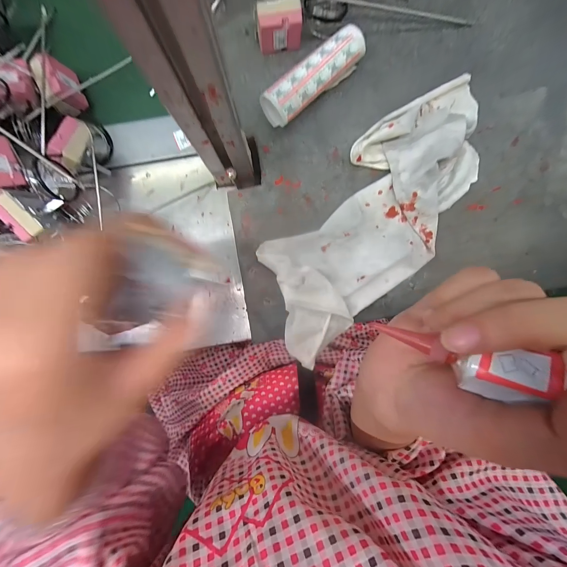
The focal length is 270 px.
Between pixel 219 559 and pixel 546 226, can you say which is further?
pixel 546 226

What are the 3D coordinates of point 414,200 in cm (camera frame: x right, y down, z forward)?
(13.6, -8.6, 28.1)

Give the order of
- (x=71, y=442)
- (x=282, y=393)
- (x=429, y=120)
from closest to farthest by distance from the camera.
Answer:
(x=71, y=442)
(x=429, y=120)
(x=282, y=393)

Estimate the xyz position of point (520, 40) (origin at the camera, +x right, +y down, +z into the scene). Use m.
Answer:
(0.259, -0.265, 0.295)

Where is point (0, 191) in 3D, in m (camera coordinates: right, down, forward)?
(-0.253, -0.083, 0.242)

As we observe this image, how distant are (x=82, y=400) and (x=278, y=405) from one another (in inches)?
11.33

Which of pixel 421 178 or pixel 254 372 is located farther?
pixel 254 372

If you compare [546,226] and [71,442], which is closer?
[71,442]

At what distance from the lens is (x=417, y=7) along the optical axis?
29.7cm

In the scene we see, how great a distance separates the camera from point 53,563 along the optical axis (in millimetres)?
169

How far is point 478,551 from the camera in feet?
0.47

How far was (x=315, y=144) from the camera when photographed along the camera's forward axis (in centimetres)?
29.8

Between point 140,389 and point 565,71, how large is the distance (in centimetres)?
50.1

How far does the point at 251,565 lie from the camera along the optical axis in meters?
0.15

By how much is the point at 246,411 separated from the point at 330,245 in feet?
0.79

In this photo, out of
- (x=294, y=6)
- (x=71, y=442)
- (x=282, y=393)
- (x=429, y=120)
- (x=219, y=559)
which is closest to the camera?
(x=71, y=442)

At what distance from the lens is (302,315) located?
0.914 ft

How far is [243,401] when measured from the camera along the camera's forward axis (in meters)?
0.37

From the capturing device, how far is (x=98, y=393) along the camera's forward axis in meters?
0.11

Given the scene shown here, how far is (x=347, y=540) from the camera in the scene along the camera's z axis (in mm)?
161

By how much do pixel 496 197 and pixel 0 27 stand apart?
0.55 metres

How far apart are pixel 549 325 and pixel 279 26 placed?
33.1 cm

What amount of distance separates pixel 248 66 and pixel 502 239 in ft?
1.13
